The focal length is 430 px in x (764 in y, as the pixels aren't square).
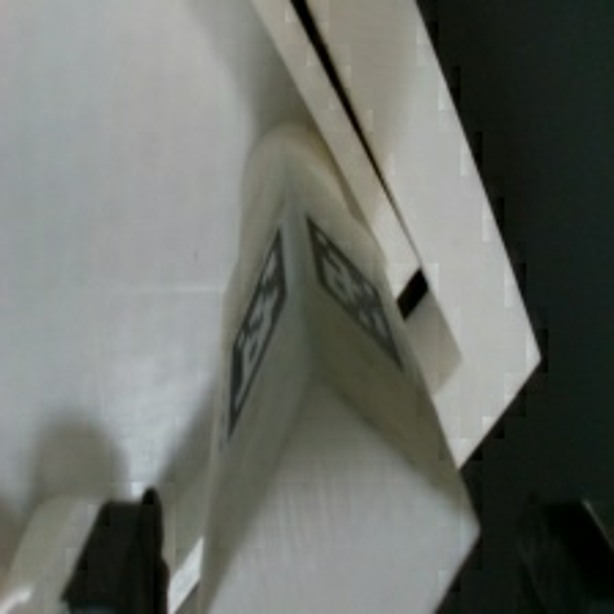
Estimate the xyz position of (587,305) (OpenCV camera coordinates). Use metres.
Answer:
(0.108, 0.001, 0.170)

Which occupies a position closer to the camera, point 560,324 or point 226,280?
point 226,280

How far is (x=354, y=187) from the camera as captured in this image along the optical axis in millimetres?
121

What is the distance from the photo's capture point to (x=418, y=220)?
0.399 feet

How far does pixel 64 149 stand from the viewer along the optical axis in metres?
0.132

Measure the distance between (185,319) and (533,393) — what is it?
0.138 metres

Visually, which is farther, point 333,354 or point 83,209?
point 83,209

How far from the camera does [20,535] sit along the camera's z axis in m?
0.161

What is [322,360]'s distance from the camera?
0.058 m

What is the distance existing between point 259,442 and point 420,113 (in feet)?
0.243

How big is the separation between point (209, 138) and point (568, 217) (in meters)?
0.129

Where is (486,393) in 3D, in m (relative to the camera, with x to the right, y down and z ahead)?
(0.056, 0.016, 0.138)

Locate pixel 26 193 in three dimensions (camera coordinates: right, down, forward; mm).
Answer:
(-88, -19, 133)

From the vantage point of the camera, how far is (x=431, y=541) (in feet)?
0.202

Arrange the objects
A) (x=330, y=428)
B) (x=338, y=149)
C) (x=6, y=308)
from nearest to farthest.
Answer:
(x=330, y=428)
(x=338, y=149)
(x=6, y=308)

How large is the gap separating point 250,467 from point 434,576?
28 millimetres

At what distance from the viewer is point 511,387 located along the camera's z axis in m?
0.139

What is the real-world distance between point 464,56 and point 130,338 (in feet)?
0.405

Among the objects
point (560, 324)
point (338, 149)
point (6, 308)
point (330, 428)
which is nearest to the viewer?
point (330, 428)

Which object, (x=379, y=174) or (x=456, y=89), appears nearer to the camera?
(x=379, y=174)

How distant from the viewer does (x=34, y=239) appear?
0.451 ft

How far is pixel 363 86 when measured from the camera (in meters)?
0.111

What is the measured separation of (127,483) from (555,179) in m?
0.168
